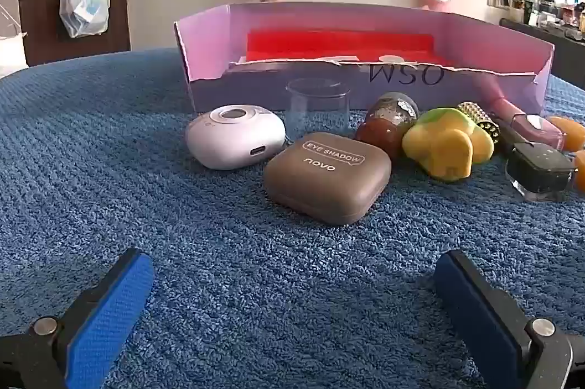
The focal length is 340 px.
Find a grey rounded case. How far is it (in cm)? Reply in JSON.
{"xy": [327, 176], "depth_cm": 13.9}
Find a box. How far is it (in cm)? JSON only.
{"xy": [241, 52], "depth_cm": 43.2}
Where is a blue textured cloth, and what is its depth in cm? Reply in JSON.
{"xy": [293, 368], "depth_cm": 8.1}
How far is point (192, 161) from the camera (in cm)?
18.2
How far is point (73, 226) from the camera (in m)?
0.129
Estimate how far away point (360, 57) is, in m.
0.413
